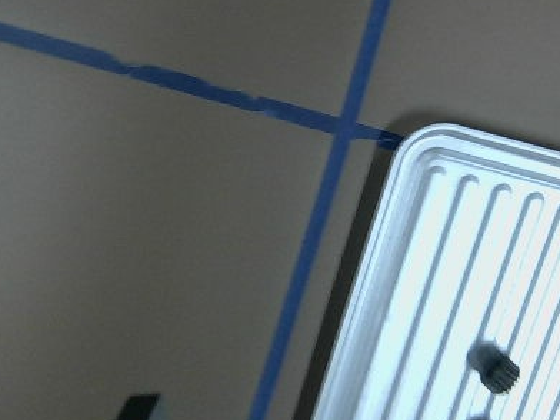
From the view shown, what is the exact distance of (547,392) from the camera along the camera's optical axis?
0.41 m

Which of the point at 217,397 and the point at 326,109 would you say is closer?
the point at 326,109

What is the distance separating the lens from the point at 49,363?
1.341ft

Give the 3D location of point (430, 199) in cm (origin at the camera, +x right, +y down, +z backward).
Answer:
(8.7, -0.6, -37.9)

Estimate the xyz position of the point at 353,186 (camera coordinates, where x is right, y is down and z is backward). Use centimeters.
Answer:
(4.2, -1.4, -37.9)

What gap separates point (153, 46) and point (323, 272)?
16.0 cm

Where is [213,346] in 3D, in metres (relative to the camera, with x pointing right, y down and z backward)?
(-0.039, 0.081, -0.405)

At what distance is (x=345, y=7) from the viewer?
13.95 inches

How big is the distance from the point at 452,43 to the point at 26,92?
0.24 metres

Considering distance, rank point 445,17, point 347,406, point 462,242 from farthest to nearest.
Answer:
point 347,406 > point 462,242 > point 445,17

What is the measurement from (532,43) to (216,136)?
0.18m

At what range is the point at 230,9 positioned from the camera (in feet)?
1.17

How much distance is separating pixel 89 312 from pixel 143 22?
17.1cm

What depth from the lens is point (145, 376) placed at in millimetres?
410

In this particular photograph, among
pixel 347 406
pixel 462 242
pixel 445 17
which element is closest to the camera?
pixel 445 17

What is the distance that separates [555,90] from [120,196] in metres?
0.25

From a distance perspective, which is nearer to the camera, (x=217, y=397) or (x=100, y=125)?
(x=100, y=125)

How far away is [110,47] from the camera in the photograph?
36.1 cm

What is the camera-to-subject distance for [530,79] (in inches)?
14.27

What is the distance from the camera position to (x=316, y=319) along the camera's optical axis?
40.0 cm

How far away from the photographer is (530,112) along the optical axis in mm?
367

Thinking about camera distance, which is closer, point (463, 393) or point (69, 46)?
point (69, 46)

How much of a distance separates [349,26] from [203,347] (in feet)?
0.68
